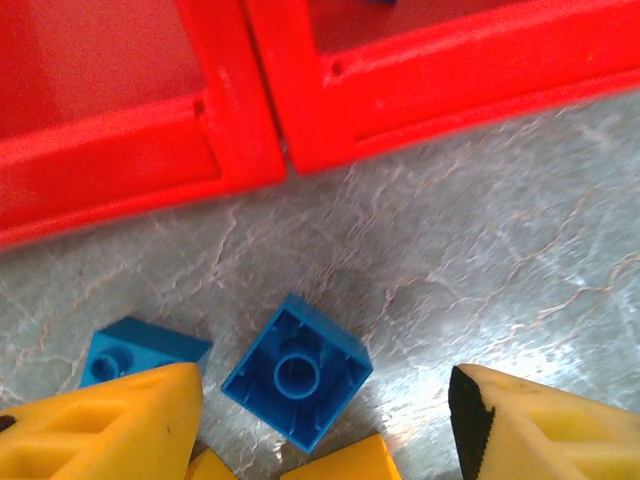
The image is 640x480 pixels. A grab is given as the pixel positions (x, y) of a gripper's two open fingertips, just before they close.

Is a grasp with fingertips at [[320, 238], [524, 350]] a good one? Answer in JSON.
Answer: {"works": false, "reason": "misses"}

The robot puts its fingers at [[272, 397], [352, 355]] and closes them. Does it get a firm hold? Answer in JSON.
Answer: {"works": false, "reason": "too_narrow"}

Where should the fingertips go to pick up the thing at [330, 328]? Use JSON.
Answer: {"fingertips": [[228, 312], [369, 405]]}

